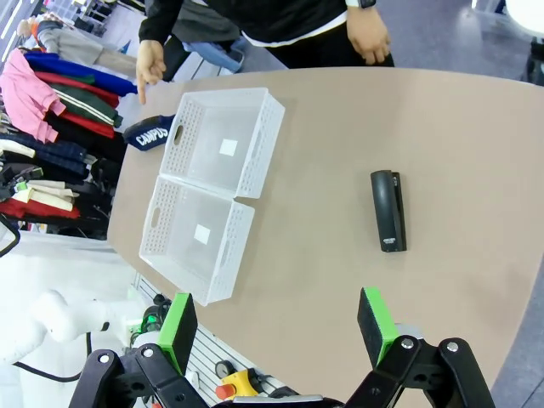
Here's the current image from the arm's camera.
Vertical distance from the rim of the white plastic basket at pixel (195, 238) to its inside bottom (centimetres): 7.1
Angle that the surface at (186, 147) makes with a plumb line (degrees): 13
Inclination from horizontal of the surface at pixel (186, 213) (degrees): 1
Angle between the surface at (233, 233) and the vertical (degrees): 9
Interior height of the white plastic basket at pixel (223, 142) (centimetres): 7.1
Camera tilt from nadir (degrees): 39
